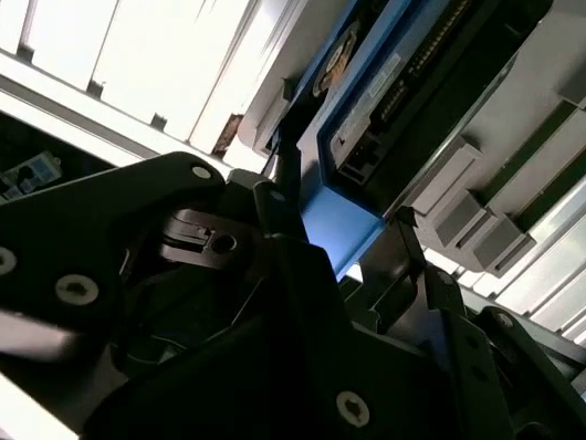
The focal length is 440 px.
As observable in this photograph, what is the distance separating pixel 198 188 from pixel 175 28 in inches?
7.05

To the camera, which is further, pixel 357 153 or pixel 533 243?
pixel 533 243

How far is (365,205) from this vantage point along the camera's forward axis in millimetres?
121

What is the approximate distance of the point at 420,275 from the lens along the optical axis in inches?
4.61

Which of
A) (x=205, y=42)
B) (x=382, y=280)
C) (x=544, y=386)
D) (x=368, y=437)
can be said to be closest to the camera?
(x=368, y=437)

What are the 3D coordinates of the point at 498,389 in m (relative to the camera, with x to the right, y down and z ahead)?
(0.039, 0.032, 0.081)

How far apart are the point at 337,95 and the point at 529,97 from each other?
165 millimetres

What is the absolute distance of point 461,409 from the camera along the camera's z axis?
0.073m

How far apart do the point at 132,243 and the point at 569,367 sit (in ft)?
1.431

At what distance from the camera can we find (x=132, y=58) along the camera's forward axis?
9.89 inches

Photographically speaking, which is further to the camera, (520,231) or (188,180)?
(520,231)

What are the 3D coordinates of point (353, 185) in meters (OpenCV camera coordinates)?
(0.017, -0.009, 0.120)

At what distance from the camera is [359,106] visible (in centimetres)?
12.8

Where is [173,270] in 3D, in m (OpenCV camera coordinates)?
(-0.027, 0.012, 0.101)

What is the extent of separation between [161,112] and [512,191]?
0.229m

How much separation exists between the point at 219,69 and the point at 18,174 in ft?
3.744

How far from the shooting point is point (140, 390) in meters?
0.061

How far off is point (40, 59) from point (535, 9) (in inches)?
10.01

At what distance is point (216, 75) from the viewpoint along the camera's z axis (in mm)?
256

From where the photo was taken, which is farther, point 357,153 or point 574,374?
point 574,374

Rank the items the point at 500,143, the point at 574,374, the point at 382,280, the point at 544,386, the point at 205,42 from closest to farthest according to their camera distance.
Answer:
1. the point at 544,386
2. the point at 382,280
3. the point at 205,42
4. the point at 500,143
5. the point at 574,374

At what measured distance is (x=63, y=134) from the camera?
272 mm

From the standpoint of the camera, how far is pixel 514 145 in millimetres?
270
